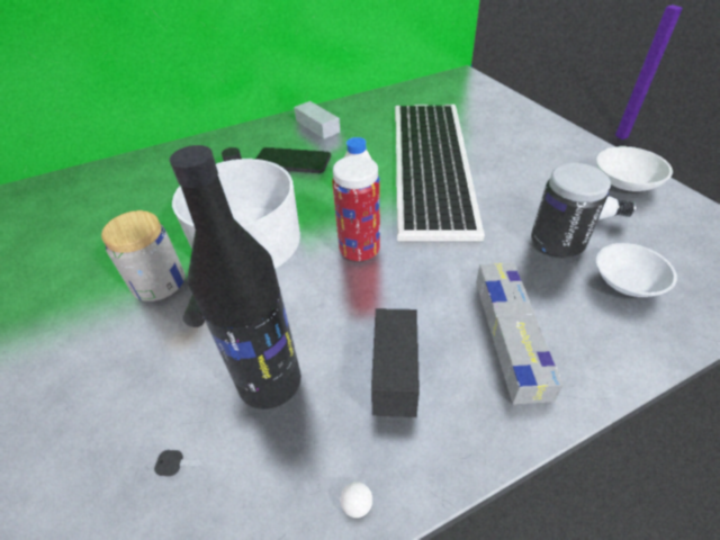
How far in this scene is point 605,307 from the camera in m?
0.587

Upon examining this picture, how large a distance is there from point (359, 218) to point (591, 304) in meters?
0.327

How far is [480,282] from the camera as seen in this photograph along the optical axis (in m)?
0.600

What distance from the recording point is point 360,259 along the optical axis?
65.8 cm

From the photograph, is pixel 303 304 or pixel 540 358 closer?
pixel 540 358

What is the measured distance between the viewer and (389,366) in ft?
1.552

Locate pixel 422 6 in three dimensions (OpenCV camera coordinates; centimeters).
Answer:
(14.0, -59.3, 100.8)

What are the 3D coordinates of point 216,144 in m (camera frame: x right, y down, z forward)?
(-0.297, -0.260, 0.929)

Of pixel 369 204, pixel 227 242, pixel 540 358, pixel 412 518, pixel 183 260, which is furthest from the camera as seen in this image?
pixel 183 260

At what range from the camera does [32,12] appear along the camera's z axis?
721 mm

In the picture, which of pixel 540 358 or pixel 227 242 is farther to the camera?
pixel 540 358

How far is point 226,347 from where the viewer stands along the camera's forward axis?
16.70 inches

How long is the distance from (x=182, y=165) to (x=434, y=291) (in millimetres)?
396

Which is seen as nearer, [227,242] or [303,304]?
[227,242]

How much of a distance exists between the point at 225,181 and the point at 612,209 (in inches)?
23.75

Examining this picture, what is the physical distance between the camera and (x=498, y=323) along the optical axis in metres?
0.532

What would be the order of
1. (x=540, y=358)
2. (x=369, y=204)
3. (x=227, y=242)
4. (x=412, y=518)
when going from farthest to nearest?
(x=369, y=204)
(x=540, y=358)
(x=412, y=518)
(x=227, y=242)

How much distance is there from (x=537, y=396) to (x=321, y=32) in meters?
0.832

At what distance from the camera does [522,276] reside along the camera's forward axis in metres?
0.633

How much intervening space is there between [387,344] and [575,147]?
2.037ft

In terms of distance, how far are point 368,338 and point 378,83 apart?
0.742m

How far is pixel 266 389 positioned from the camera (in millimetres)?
478

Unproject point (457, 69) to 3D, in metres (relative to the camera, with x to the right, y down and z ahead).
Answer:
(0.249, -0.514, 1.148)
